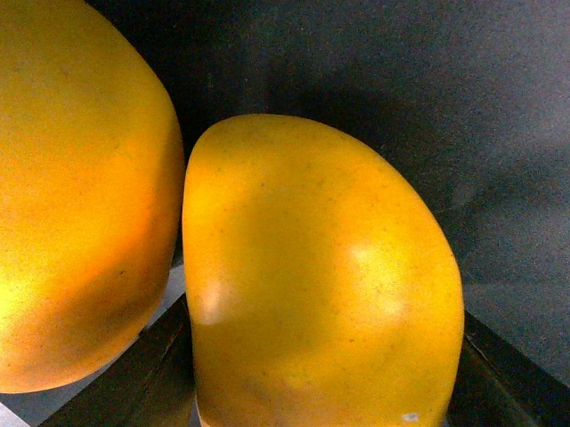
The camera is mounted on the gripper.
what is distance of pixel <226, 191> to the camera
No need to be exact.
7 cm from the camera.
how far away is the mango at <320, 277> from pixel <317, 398>
No need to be exact.
approx 2 cm
Give me the depth of the mango at <320, 277>. No need to be exact.
Close to 6 cm.
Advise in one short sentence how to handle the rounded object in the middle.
Hold it gently but securely around its sides so that it doesn't bruise or slip.
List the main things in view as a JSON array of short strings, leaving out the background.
["rounded yellow-orange fruit-like object in the middle", "rounded yellow-orange fruit-like object at the left edge", "dark textured gripper parts at the bottom"]
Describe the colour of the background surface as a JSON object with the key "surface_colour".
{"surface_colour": "dark grey"}
